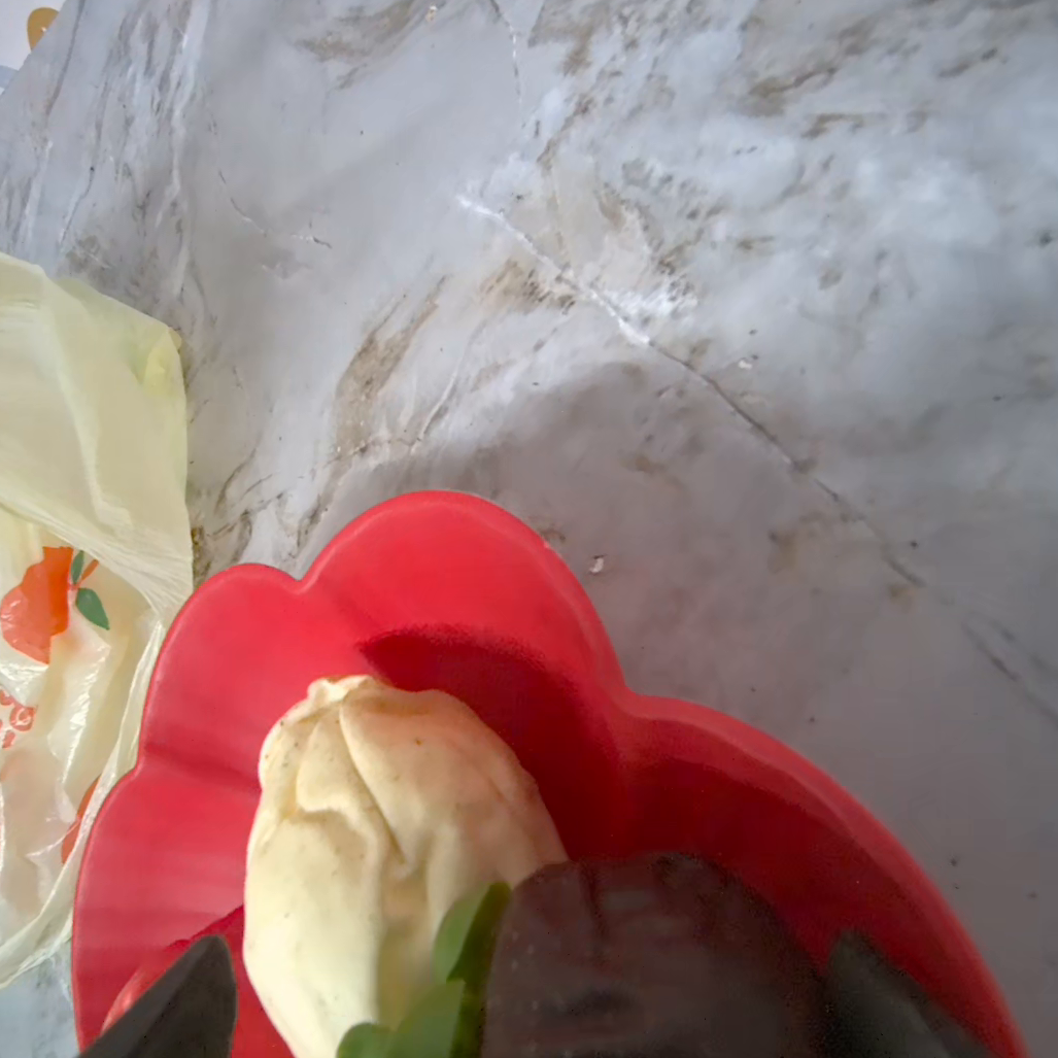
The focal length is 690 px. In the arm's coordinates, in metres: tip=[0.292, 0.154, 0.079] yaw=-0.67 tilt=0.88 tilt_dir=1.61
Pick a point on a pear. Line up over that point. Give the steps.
Pear: at (379, 827)
Spot straight below the gripper: (727, 877)
Error right in the picture ≈ -0.037 m
Error up in the picture ≈ 0.013 m
Picture right, in the arm's axes = (cos(yaw), sin(yaw)) = (cos(-0.67), sin(-0.67)) = (0.784, -0.621)
Picture up, in the arm's axes = (-sin(yaw), cos(yaw)) = (0.621, 0.784)
Move = error right × picture right + error up × picture up = -0.037 × (0.784, -0.621) + 0.013 × (0.621, 0.784) = (-0.021, 0.033) m
Target = tip + move = (0.292, 0.154) + (-0.021, 0.033) = (0.271, 0.187) m
Distance to move = √((-0.021)² + 0.033²) = 0.039 m
Already lined up (within 0.02 m)? 0.039 ≥ 0.02, so no
